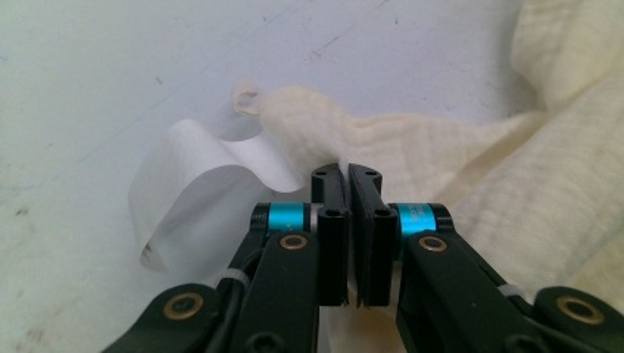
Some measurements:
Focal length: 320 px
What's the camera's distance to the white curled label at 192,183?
Its depth is about 9 cm.
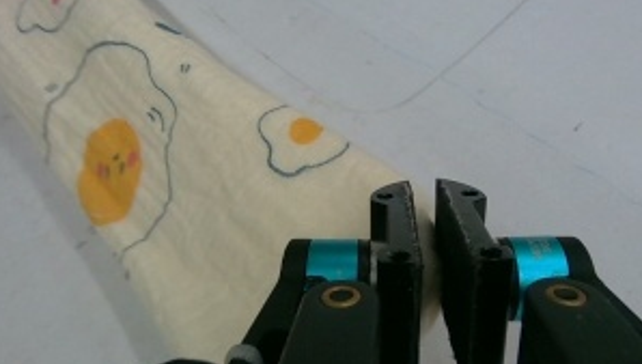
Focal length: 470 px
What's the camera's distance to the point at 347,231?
Its depth is about 11 cm.
